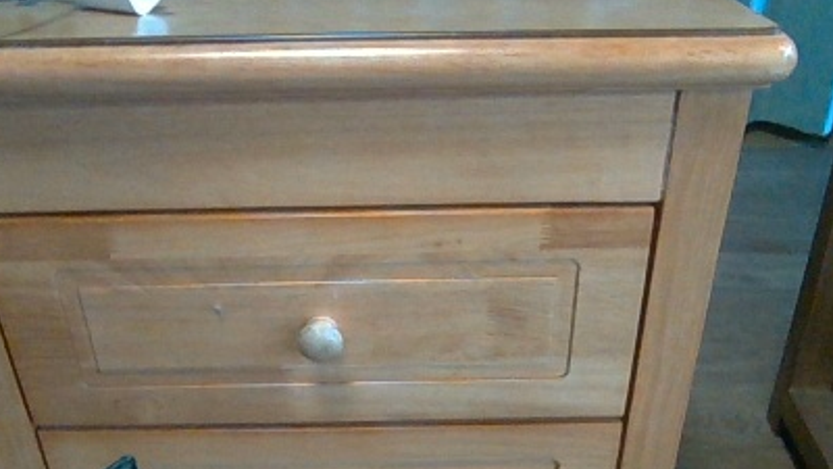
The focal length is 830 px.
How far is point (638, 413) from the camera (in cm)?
51.9
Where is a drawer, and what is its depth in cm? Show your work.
Position in the image: (282, 317)
Opposite edges: (0, 322), (637, 312)
Span in pixels = √((637 − 0)² + (322 − 312)²) = 637 px
Physical span ≈ 36.7 cm
Depth = focal length × physical span / span in pixels = 830 × 36.7 / 637 = 47.8 cm
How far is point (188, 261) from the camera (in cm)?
45.7
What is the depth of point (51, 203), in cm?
43.7
